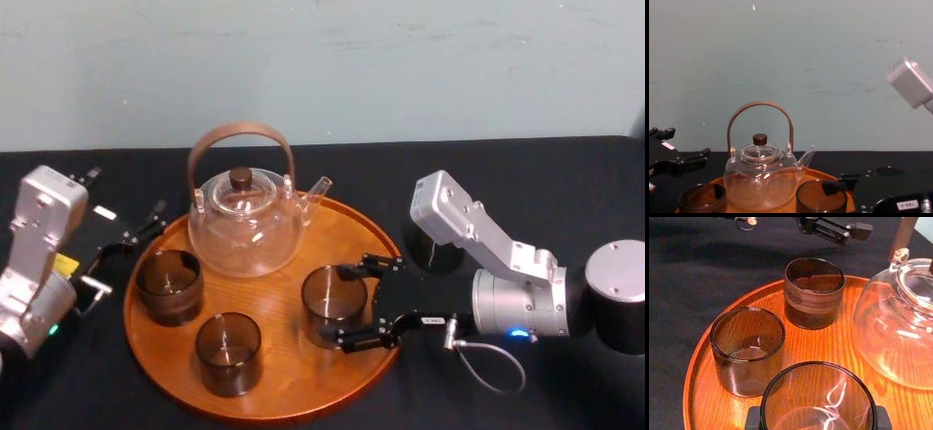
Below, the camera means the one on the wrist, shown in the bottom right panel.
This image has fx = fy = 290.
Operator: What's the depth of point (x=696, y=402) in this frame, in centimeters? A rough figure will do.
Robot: About 27 centimeters.
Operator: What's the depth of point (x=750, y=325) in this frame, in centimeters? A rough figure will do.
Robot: About 30 centimeters.
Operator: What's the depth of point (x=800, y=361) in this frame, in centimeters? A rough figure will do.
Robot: About 31 centimeters.
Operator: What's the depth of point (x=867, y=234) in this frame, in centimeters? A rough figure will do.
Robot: About 32 centimeters.
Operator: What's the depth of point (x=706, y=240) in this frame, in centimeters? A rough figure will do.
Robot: About 49 centimeters.
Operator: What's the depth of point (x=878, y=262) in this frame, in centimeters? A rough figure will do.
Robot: About 47 centimeters.
